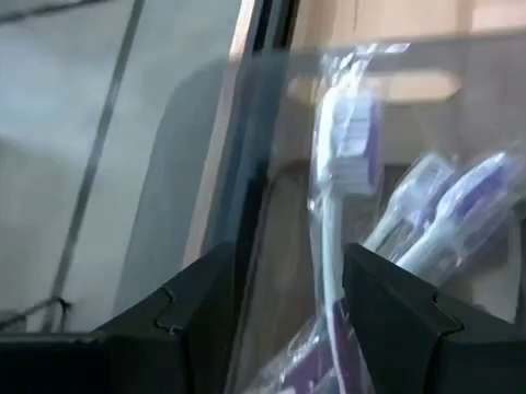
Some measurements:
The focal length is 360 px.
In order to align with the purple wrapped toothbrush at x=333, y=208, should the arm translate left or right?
That's right.
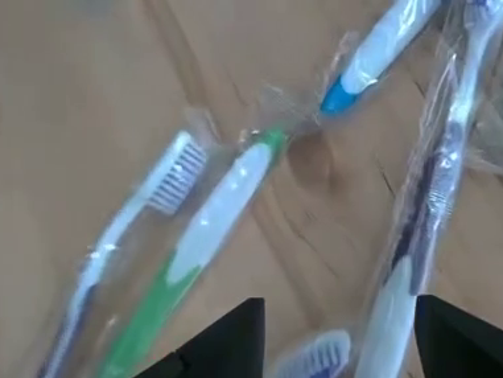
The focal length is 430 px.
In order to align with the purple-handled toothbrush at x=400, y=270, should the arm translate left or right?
That's right.
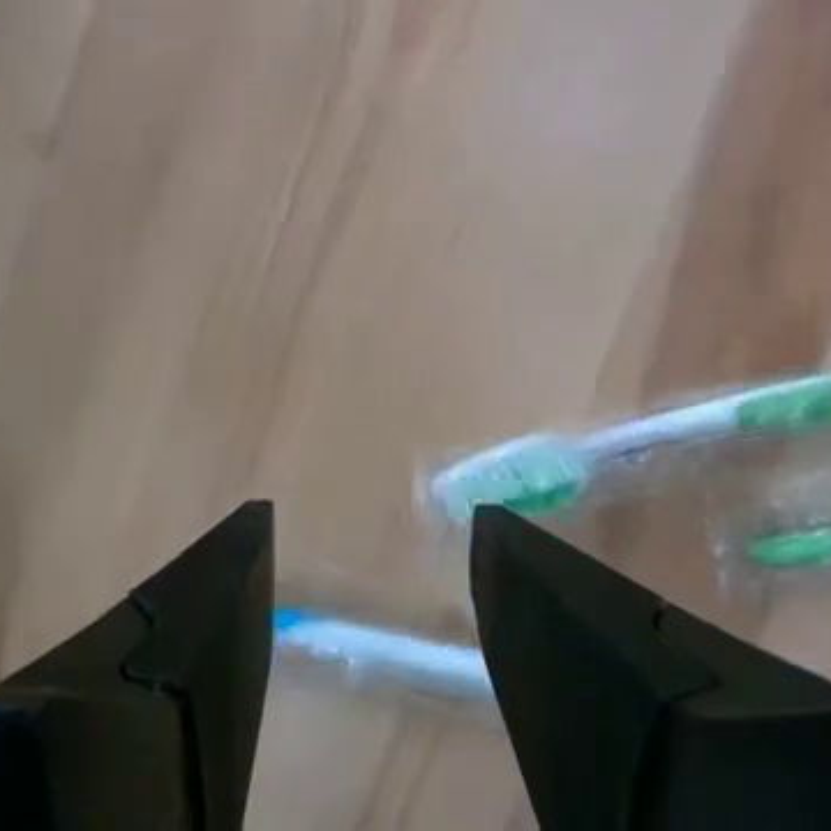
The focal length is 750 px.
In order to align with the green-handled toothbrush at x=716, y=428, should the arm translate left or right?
That's right.
